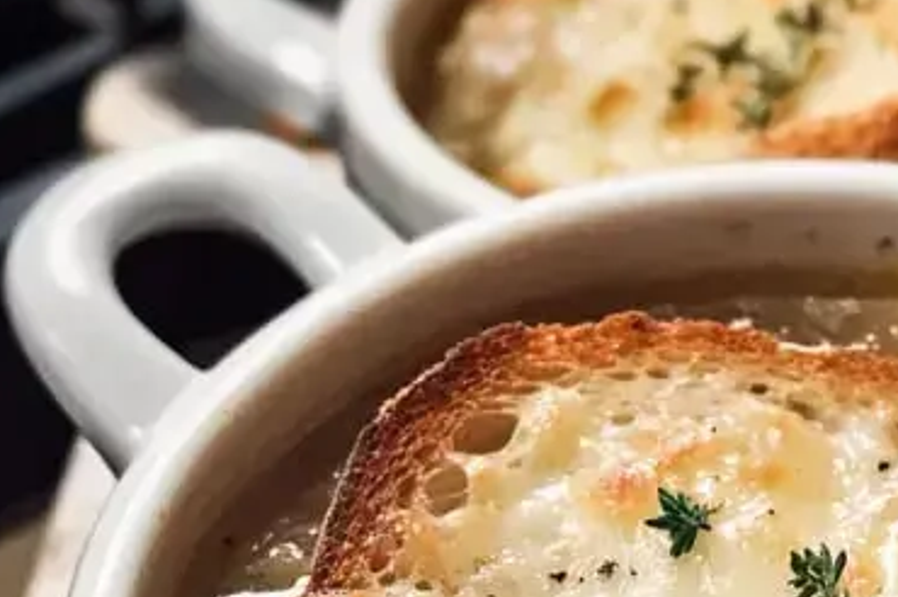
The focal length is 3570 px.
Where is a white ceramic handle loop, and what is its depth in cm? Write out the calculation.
Location: (146, 205)
Edges: (25, 350), (316, 166)
Span in the image = √((316 − 25)² + (350 − 166)²) = 344 px
True span ≈ 3.4 cm
Depth = focal length × true span ÷ span in the image = 3570 × 3.4 ÷ 344 = 35.3 cm
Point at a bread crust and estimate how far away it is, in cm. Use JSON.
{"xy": [705, 343], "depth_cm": 34.2}
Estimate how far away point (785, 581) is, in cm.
31.5
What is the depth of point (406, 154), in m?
0.398
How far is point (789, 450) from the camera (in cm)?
32.8
